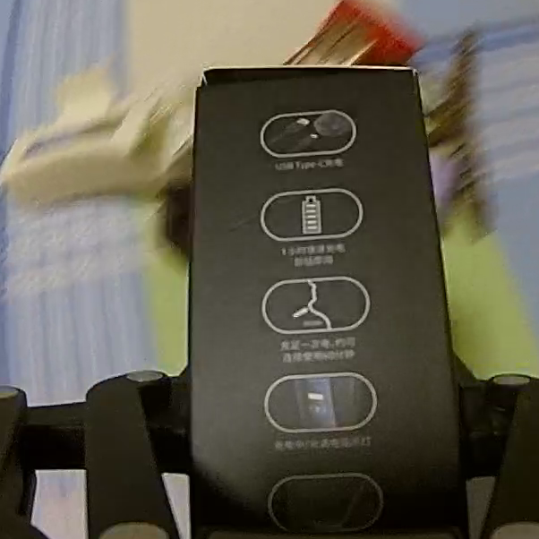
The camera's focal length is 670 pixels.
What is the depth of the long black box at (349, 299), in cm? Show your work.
True span ~ 4.2 cm
Endpoints: (190, 301), (445, 298)
Apparent span = sqrt((445 - 190)**2 + (301 - 298)**2) = 255 px
Distance = focal length * true span / apparent span = 670 * 4.2 / 255 = 11.0 cm
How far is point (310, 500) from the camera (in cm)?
9.5
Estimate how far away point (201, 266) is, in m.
0.11
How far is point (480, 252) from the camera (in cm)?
27.1
